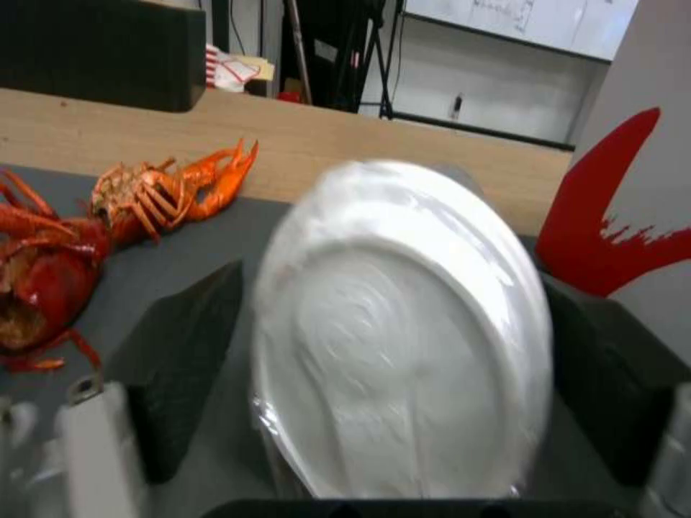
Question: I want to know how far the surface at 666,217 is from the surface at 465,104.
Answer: 259.5 cm.

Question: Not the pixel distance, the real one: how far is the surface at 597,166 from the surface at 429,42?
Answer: 237.1 cm.

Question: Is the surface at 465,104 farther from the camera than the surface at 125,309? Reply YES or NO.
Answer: YES.

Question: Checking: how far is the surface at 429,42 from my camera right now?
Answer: 230.0 cm.

